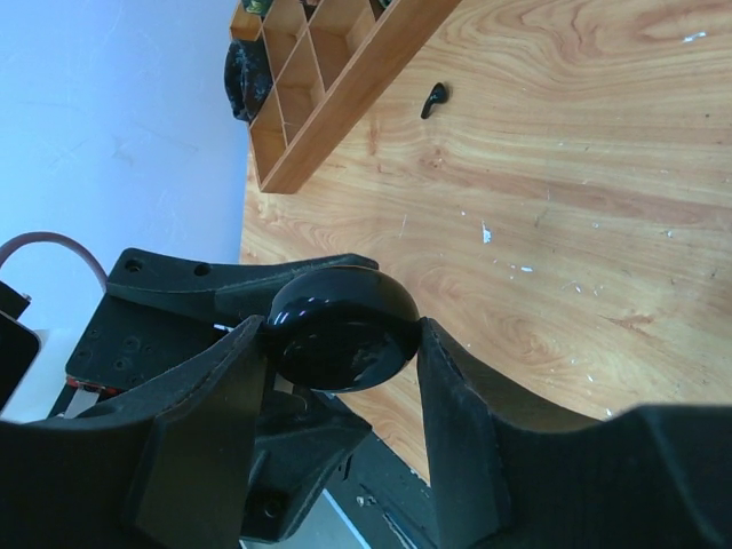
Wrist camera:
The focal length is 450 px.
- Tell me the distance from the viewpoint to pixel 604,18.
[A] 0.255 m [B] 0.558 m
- A
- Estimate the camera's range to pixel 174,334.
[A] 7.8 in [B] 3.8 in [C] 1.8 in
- A
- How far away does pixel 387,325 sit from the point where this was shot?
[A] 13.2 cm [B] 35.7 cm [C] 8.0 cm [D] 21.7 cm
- A
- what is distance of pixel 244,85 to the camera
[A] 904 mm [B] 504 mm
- B
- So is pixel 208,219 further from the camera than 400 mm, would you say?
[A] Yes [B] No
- A
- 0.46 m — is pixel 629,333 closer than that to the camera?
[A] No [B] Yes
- B
